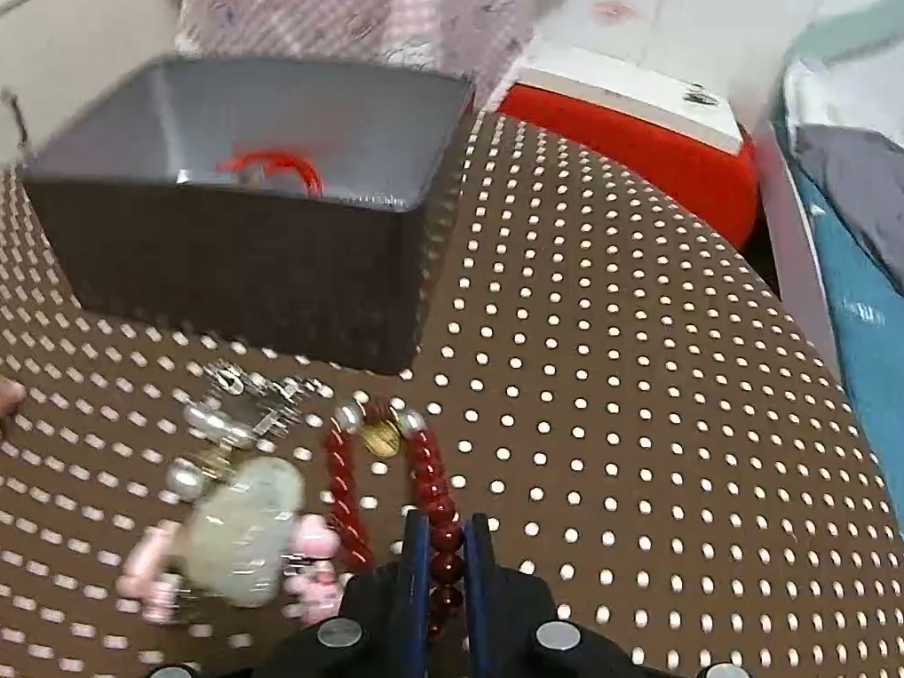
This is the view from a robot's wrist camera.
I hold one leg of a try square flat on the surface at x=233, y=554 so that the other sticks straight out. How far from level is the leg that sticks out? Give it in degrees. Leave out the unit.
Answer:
78
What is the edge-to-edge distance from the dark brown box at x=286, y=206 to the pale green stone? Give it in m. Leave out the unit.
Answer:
0.042
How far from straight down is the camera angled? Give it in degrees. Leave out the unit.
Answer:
41
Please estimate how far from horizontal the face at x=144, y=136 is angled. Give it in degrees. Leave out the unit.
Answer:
89
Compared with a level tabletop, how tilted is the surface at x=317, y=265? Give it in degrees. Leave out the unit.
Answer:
85
